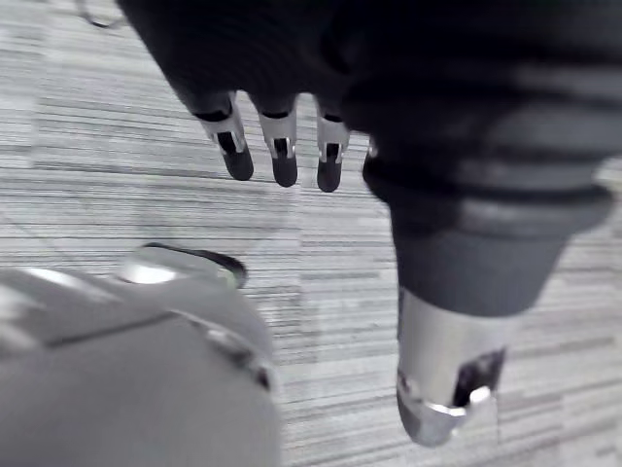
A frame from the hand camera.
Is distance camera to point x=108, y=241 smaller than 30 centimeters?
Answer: No
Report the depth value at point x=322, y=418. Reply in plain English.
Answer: About 54 centimeters.
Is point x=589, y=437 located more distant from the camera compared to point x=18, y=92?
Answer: Yes
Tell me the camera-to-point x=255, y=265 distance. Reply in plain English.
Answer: Close to 54 centimeters.
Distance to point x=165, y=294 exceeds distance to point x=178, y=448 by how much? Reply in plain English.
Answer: Roughly 9 centimeters.
